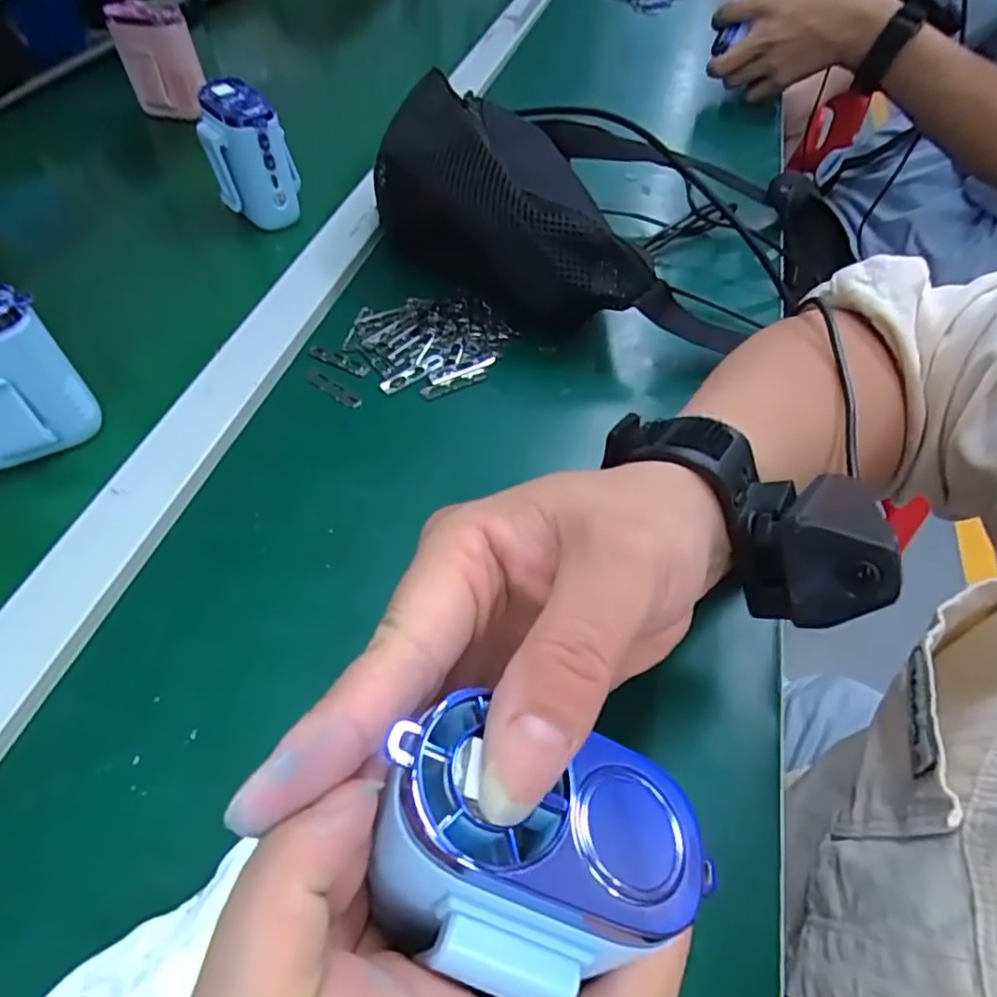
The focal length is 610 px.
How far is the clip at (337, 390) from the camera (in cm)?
36.7
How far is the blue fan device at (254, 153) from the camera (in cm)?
45.8
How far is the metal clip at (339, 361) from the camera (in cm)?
38.4
